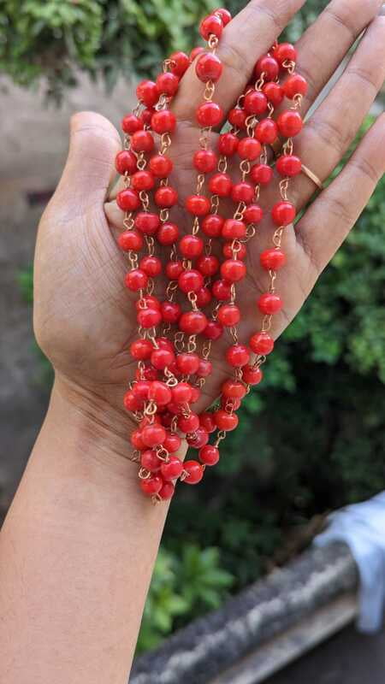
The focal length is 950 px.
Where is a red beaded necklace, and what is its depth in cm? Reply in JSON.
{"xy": [194, 251], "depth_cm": 33.6}
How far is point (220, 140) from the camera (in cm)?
34.2
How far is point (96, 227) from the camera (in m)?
0.352
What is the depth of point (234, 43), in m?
0.338
